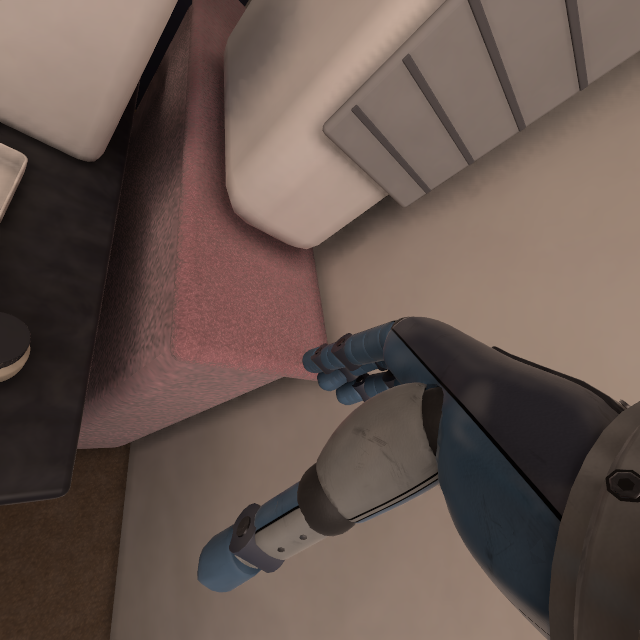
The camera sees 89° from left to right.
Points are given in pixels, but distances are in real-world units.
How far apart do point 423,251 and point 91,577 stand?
4.164 feet

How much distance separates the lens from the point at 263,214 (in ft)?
1.623

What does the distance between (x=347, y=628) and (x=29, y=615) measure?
3.063ft

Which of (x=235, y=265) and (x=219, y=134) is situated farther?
(x=219, y=134)

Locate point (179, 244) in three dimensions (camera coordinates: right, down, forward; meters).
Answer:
(-0.199, -0.107, 0.456)

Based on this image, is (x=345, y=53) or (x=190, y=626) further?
(x=190, y=626)

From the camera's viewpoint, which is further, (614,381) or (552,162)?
(552,162)

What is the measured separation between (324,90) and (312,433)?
51.1 centimetres

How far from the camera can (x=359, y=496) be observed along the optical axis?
7.8 cm

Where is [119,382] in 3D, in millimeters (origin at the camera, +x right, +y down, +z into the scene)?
(-359, 112, 577)

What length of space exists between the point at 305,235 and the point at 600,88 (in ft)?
1.374

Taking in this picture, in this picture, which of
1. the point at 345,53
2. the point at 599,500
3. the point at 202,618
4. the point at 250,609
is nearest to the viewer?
the point at 599,500

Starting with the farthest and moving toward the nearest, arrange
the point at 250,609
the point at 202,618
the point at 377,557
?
the point at 202,618, the point at 250,609, the point at 377,557

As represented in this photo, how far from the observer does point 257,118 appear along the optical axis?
0.466 m

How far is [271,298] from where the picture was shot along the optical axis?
529mm

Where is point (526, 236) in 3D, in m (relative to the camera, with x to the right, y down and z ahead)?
(0.261, -0.106, 0.407)

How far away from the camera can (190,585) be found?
718 millimetres

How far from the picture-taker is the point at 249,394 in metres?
0.729

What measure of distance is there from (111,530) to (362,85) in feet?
4.360

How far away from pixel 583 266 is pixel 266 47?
54.4 cm

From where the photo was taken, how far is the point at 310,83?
1.272 ft

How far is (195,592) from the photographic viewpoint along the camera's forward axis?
0.700 metres

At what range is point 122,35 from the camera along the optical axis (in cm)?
38.8
